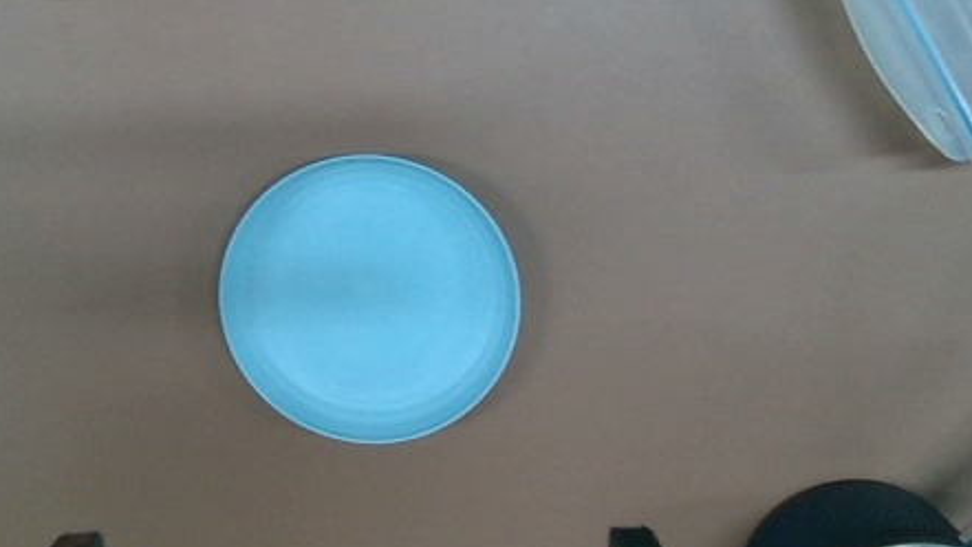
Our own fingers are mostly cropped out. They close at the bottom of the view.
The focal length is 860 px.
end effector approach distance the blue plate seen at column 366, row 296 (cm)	42
